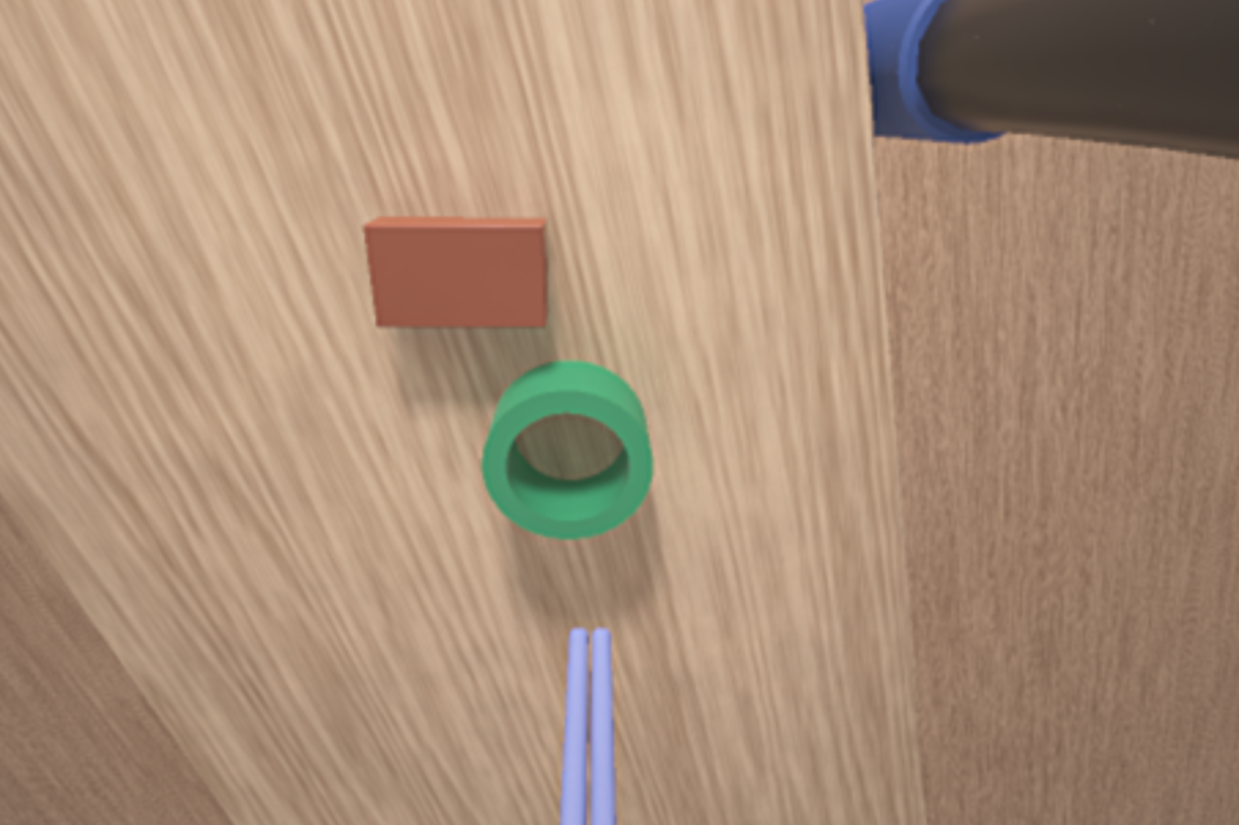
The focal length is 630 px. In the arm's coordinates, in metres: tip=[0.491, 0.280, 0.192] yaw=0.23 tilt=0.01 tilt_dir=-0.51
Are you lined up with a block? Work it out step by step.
Block: at (459, 269)
Going straight down, the gripper lands at: (590, 302)
Gap right in the picture ≈ -0.074 m
Gap up in the picture ≈ 0.028 m
Picture right, in the arm's axes = (cos(yaw), sin(yaw)) = (cos(0.23), sin(0.23)) = (0.974, 0.228)
Picture up, in the arm's axes = (-sin(yaw), cos(yaw)) = (-0.228, 0.974)
Move = gap right * picture right + gap up * picture up = -0.074 * (0.974, 0.228) + 0.028 * (-0.228, 0.974) = (-0.078, 0.010) m
New position = tip + move = (0.491, 0.280) + (-0.078, 0.010) = (0.413, 0.290) m
Distance to move = sqrt((-0.078)^2 + 0.010^2) = 0.079 m
Lined up (within 0.02 m)? 0.079 >= 0.02, so no
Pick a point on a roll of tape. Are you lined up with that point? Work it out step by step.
Roll of tape: at (555, 494)
Going straight down, the gripper lands at: (590, 302)
Gap right in the picture ≈ -0.023 m
Gap up in the picture ≈ -0.128 m
Picture right, in the arm's axes = (cos(yaw), sin(yaw)) = (cos(0.23), sin(0.23)) = (0.974, 0.228)
Picture up, in the arm's axes = (-sin(yaw), cos(yaw)) = (-0.228, 0.974)
Move = gap right * picture right + gap up * picture up = -0.023 * (0.974, 0.228) + (-0.128) * (-0.228, 0.974) = (0.007, -0.130) m
New position = tip + move = (0.491, 0.280) + (0.007, -0.130) = (0.498, 0.150) m
Distance to move = sqrt(0.007^2 + (-0.130)^2) = 0.130 m
Lined up (within 0.02 m)? 0.130 >= 0.02, so no
